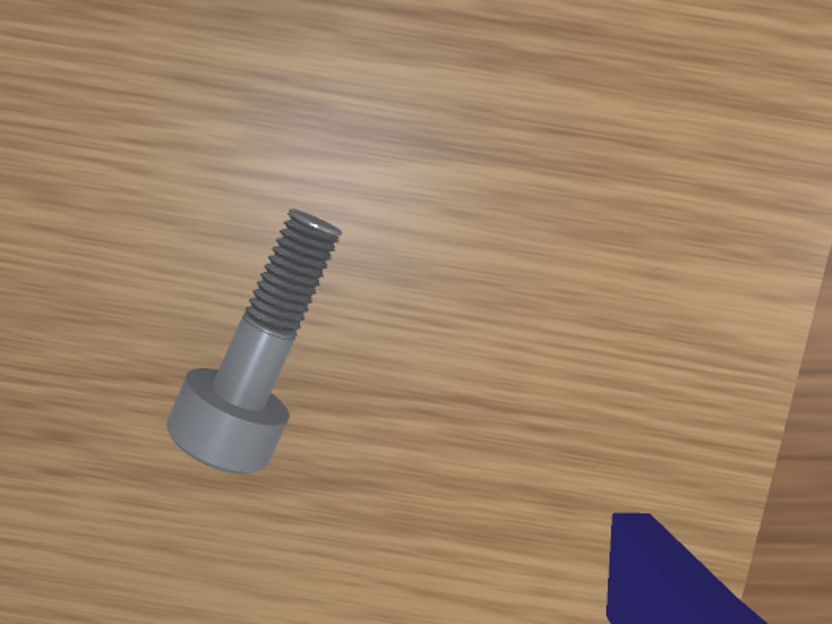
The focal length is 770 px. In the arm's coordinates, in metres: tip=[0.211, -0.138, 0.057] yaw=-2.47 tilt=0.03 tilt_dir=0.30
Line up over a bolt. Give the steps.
Bolt: pixel (258, 351)
Spot straight below the gripper: (305, 356)
Error right in the image ~ -0.010 m
Error up in the image ~ 0.008 m
Image right, in the arm's axes = (cos(yaw), sin(yaw)) = (cos(-2.47), sin(-2.47)) = (-0.783, -0.622)
Image up, in the arm's axes = (-sin(yaw), cos(yaw)) = (0.622, -0.783)
Move = error right * image right + error up * image up = -0.010 * (-0.783, -0.622) + 0.008 * (0.622, -0.783) = (0.013, 0.000) m
Goal = tip + move = (0.211, -0.138) + (0.013, 0.000) = (0.224, -0.138) m
Length of the move = sqrt(0.013**2 + 0.000**2) = 0.013 m
Lined up to begin with (within 0.02 m)? 0.013 < 0.02, so yes
